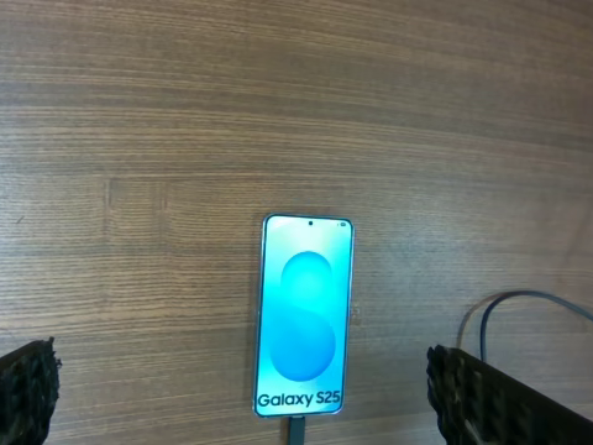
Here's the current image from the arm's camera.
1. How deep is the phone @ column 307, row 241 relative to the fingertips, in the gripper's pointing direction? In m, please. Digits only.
0.187
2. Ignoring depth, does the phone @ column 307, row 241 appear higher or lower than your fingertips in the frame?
higher
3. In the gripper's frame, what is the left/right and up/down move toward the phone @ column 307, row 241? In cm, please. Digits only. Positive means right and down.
4.1, 6.8
